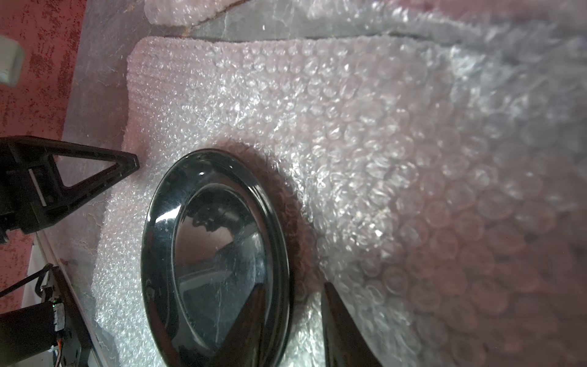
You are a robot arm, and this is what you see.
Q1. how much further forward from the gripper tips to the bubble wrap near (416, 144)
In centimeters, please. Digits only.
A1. 3.0

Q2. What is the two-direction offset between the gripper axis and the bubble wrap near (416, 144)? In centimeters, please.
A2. right: 5.8, then up: 5.9

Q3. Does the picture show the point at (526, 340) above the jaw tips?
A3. no

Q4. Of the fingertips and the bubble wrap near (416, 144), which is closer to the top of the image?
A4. the bubble wrap near (416, 144)

